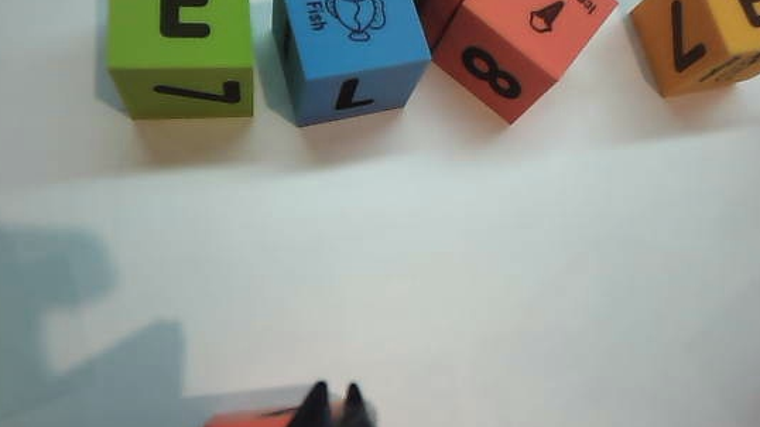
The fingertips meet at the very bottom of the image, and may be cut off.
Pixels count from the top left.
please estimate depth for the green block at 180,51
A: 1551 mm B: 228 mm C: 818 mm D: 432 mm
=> B
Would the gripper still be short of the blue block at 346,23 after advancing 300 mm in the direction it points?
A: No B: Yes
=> A
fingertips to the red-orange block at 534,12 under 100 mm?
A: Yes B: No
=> B
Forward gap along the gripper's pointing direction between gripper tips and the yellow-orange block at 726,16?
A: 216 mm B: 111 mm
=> A
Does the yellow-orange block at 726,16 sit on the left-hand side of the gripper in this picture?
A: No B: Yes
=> A
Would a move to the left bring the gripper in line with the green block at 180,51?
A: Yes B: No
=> A
